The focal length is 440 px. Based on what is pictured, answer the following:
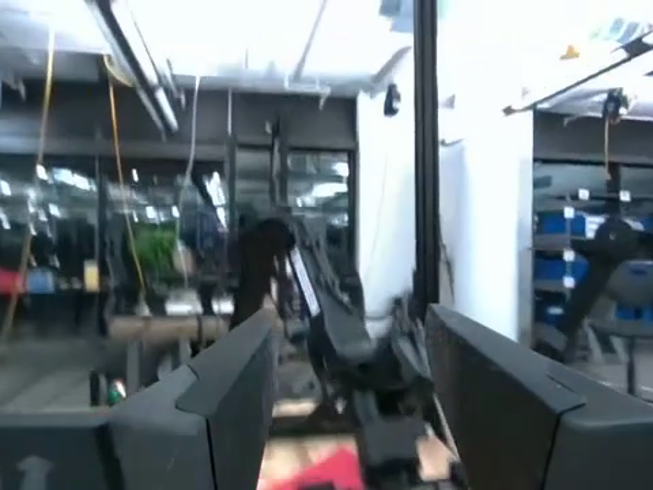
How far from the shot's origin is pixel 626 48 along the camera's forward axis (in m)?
3.07

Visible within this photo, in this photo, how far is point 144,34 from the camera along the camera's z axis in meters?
3.28

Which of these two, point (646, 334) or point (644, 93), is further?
point (644, 93)

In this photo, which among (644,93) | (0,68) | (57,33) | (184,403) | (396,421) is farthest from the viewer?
(644,93)

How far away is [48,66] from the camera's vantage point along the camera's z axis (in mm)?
3807

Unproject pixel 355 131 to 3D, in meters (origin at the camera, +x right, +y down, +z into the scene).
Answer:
(0.311, -1.223, 4.775)

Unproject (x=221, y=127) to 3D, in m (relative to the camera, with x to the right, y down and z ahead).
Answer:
(-1.072, -1.193, 4.435)

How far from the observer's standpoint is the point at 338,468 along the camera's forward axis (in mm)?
632

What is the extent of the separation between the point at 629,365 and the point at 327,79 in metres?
3.44

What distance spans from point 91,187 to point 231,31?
1.99m

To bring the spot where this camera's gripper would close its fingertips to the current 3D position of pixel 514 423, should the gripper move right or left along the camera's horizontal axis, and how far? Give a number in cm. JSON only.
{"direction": "right", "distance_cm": 2.3}

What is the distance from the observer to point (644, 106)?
4.98 meters

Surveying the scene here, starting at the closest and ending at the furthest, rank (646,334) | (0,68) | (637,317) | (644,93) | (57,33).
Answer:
(646,334) → (637,317) → (57,33) → (0,68) → (644,93)

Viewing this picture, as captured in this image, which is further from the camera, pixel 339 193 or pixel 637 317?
pixel 339 193

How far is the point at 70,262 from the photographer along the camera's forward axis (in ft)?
13.16

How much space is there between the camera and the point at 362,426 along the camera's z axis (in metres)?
0.44

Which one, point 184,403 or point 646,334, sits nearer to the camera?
point 184,403

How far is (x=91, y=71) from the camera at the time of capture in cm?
401.6

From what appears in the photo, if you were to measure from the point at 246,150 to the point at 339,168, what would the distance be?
3.294 feet

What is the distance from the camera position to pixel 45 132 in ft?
13.13

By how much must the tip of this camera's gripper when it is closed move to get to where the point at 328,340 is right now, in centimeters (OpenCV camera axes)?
(-0.4, 9.1, 40.3)

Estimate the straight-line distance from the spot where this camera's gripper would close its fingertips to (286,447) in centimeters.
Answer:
70.2

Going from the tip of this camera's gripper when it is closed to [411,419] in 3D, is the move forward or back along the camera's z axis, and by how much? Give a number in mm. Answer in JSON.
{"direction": "forward", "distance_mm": 318}

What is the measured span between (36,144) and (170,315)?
9.935ft

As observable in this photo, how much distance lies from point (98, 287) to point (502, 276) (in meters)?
3.78

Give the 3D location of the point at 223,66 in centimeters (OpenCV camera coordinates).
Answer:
(-91.6, -159.1, 388.7)

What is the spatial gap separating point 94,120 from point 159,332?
10.073 ft
